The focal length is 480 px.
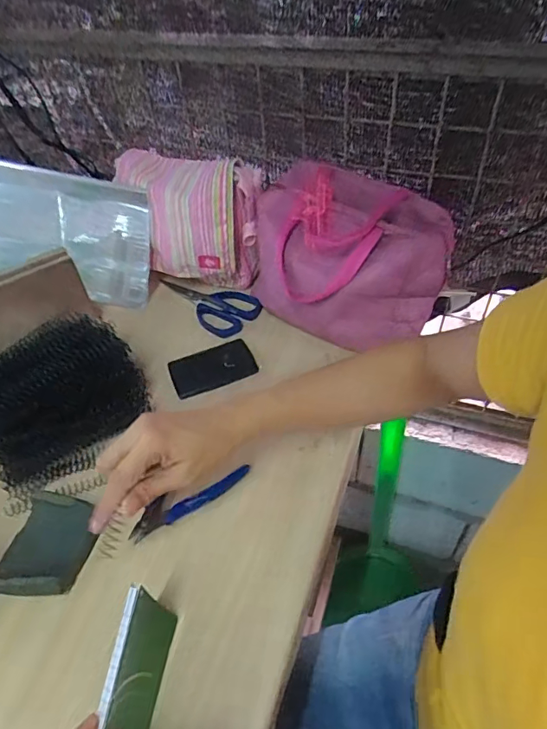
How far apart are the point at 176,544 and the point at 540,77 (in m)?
0.618

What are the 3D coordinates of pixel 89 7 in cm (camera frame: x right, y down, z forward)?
(-23.2, -45.1, 61.1)

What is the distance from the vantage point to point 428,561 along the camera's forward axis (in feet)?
4.120

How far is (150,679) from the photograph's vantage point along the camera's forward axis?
36.1cm

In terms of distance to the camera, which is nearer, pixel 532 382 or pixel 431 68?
pixel 532 382

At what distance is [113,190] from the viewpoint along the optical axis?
66.0 centimetres

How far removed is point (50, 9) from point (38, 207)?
249 mm

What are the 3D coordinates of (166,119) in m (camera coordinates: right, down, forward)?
(-0.155, -0.355, 0.702)

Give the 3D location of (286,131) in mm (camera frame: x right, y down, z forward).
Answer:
(17, -319, 661)

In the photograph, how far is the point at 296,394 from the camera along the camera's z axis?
0.445 m

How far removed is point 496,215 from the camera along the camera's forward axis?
0.656 meters

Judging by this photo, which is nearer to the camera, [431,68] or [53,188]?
[431,68]

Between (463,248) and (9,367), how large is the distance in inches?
24.11

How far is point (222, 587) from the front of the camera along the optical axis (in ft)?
1.406

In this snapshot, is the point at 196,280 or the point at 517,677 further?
the point at 196,280

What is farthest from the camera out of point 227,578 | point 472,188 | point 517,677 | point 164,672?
point 472,188

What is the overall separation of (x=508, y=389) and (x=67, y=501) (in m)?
0.394

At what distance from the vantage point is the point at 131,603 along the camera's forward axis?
0.348m

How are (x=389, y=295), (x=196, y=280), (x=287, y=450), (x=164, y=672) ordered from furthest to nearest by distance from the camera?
(x=196, y=280) → (x=389, y=295) → (x=287, y=450) → (x=164, y=672)

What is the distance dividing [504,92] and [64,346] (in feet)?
1.887

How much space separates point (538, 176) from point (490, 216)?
7.5 centimetres

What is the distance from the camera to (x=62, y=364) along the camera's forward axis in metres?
0.524

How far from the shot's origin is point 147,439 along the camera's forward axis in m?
0.379
